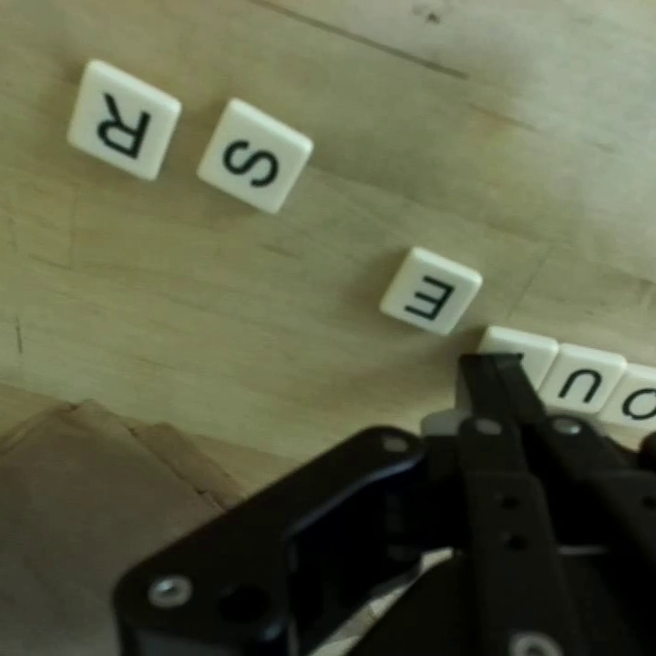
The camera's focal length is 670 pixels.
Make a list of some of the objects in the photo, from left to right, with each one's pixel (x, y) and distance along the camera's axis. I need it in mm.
- white letter tile: [119, 119], 134 mm
- white letter tile: [251, 156], 138 mm
- white letter tile: [431, 292], 162 mm
- white letter tile: [581, 379], 173 mm

